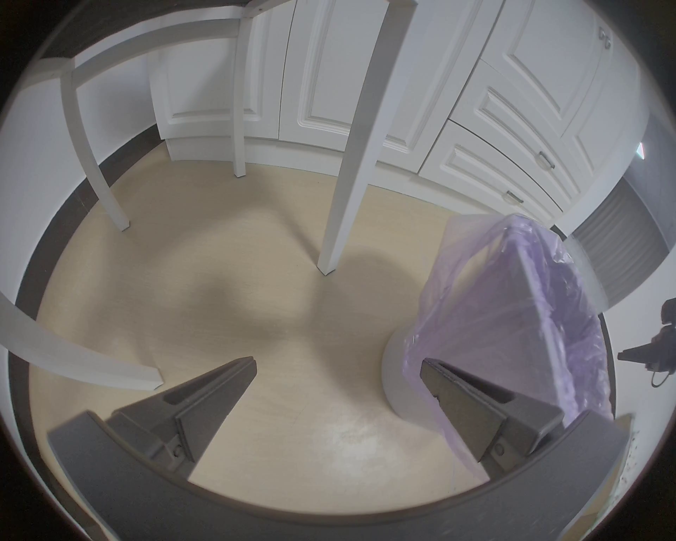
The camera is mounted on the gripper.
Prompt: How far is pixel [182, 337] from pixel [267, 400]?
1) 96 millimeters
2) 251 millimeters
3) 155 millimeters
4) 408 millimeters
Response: 3) 155 millimeters

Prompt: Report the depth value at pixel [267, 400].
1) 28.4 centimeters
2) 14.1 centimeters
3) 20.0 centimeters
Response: 3) 20.0 centimeters

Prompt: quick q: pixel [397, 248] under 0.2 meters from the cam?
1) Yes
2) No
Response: 2) No

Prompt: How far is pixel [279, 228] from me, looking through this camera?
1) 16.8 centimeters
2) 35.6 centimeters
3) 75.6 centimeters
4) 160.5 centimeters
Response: 2) 35.6 centimeters

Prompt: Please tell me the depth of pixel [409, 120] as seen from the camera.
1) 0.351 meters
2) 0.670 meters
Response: 1) 0.351 meters

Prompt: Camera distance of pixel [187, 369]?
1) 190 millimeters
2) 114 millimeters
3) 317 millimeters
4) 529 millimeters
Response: 1) 190 millimeters

